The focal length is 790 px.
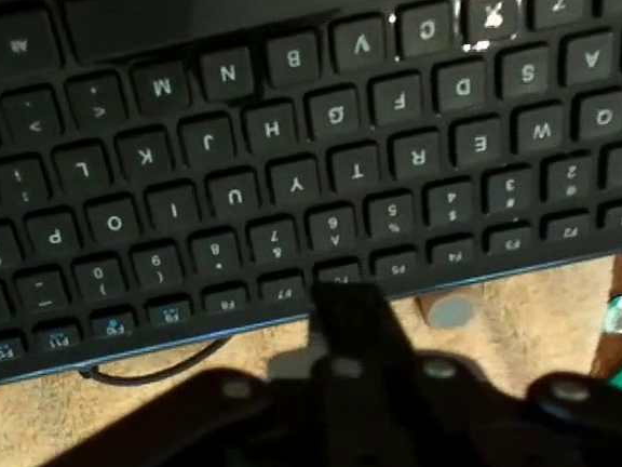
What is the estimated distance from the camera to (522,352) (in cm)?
34.7

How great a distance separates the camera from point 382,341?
0.143m

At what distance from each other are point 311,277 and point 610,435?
0.155 metres

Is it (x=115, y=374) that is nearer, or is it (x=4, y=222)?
(x=4, y=222)

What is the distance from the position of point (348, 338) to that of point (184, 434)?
44mm

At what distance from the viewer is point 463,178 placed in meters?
0.259

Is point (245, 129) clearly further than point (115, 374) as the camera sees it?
No

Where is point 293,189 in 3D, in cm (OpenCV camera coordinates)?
(-0.6, -1.3, 24.6)

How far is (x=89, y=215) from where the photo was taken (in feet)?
0.771

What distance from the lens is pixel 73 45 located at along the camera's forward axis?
0.211 metres

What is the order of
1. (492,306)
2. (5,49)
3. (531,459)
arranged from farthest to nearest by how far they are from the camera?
(492,306) > (5,49) > (531,459)

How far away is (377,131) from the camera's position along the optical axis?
246 mm

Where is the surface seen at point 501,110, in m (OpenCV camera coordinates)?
(0.057, -0.037, 0.252)

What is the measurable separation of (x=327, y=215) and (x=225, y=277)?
3.9cm

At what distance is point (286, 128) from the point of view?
236 millimetres

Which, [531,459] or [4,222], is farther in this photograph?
[4,222]

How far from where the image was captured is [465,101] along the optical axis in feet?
0.801

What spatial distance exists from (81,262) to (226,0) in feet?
0.300

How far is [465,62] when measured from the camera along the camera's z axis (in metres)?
0.239

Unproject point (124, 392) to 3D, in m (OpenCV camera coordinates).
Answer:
(-0.074, 0.063, 0.306)

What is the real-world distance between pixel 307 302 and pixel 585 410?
15.3cm

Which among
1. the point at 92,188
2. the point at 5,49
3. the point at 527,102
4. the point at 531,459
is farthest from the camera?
the point at 527,102

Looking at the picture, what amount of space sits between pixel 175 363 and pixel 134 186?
0.314 feet
